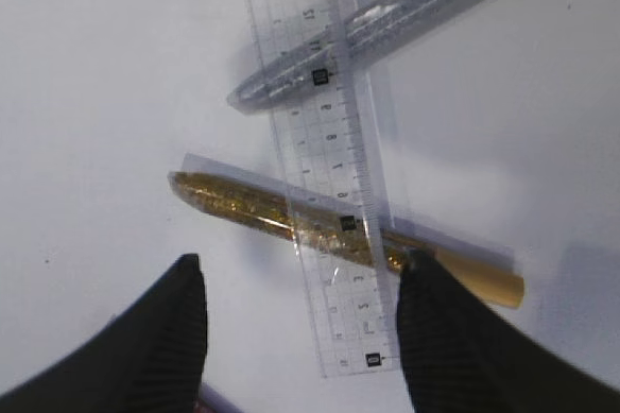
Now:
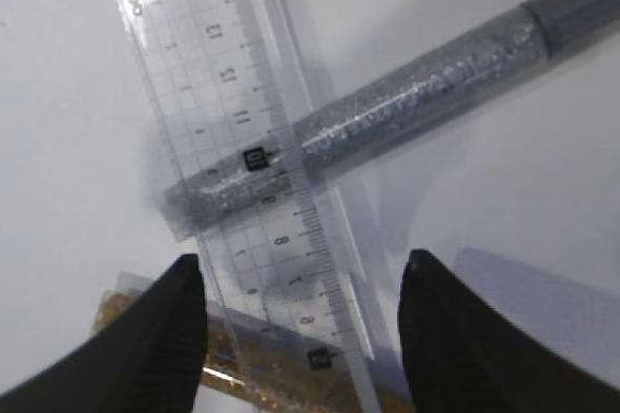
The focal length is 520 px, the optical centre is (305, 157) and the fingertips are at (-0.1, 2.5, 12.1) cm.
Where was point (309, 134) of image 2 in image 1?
[353, 27]
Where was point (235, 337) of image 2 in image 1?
[290, 203]
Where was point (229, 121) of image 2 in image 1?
[300, 16]
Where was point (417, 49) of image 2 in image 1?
out of view
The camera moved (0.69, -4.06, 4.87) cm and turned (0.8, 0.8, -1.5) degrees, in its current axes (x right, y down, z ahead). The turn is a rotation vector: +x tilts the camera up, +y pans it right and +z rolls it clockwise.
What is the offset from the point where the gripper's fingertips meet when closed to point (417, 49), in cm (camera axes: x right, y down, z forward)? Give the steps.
In image 1: out of view, so can't triangulate
Depth: about 12.4 cm
Right of the camera = (x - centre x) * depth / focal length = (417 - 305) * 12.4 / 520 = 2.7 cm
Down from the camera = (y - centre y) * depth / focal length = (49 - 157) * 12.4 / 520 = -2.6 cm
Offset = (right, down, depth) - fingertips = (2.7, -2.6, 12.4) - (-0.1, 2.5, 12.1) = (2.8, -5.1, 0.3) cm
Is that point where the fingertips would close? no
